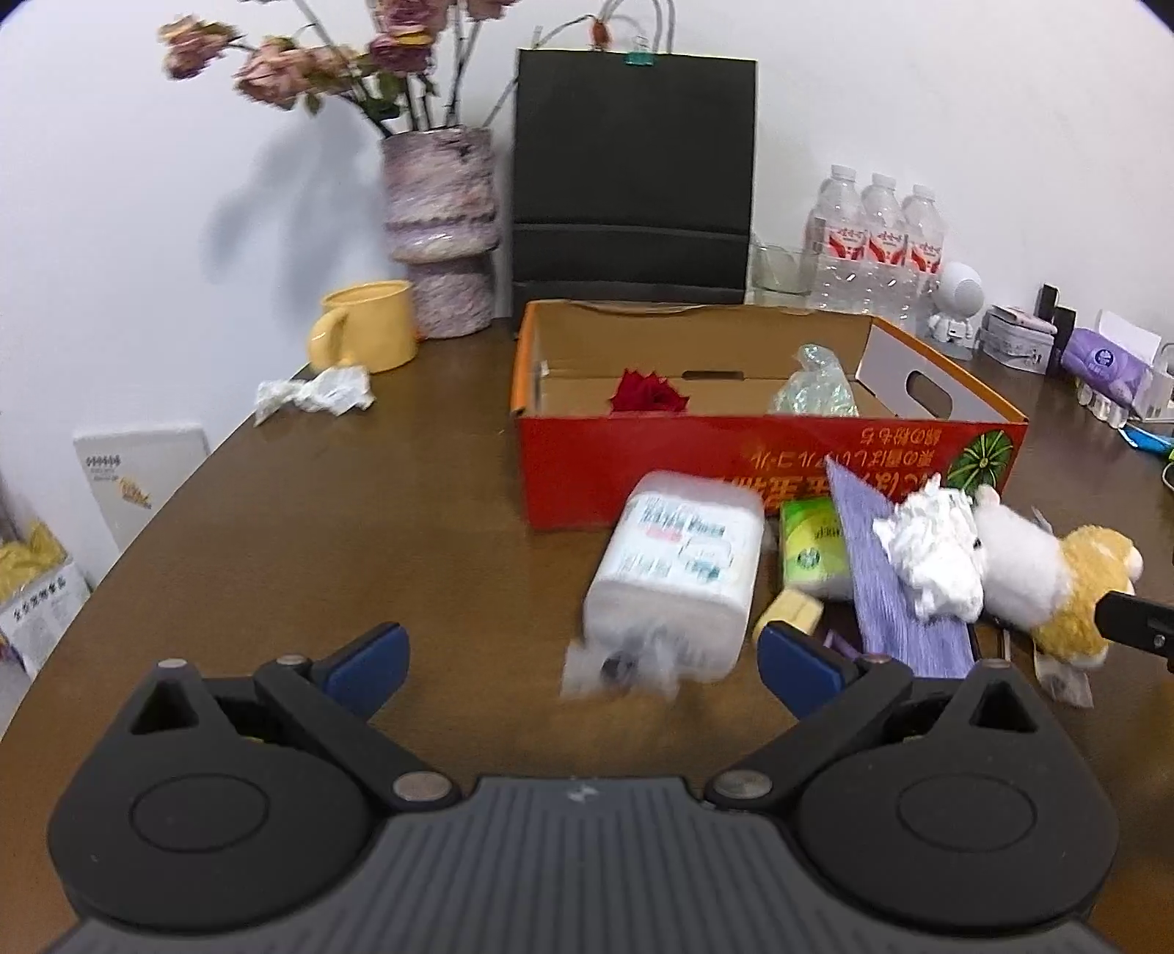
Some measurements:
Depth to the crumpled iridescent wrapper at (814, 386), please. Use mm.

360 mm

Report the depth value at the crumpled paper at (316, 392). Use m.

0.439 m

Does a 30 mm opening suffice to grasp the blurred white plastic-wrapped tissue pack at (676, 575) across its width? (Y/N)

N

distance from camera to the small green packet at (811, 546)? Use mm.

252 mm

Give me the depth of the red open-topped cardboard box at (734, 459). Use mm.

275 mm

